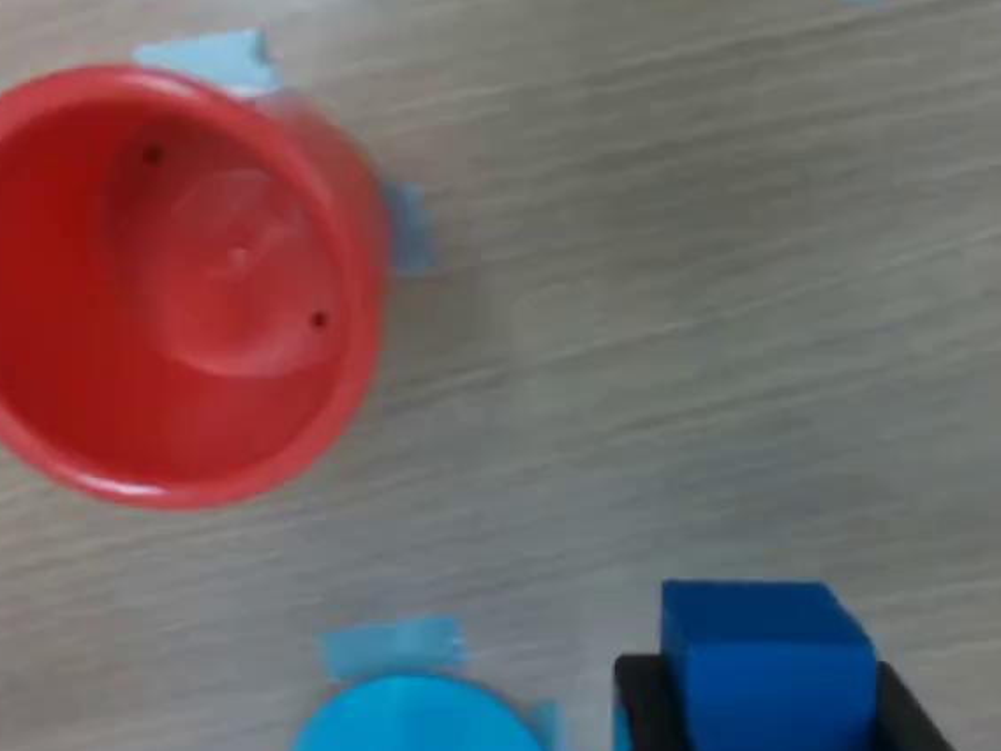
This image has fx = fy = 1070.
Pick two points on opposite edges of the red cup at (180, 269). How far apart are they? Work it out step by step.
Real size ≈ 9.1 cm
Edge pixels: (180, 76), (180, 508)
Size in pixels = 508 - 76 = 432 px
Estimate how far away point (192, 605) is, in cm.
33.0
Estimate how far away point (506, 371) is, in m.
0.303
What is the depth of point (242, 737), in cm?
34.4
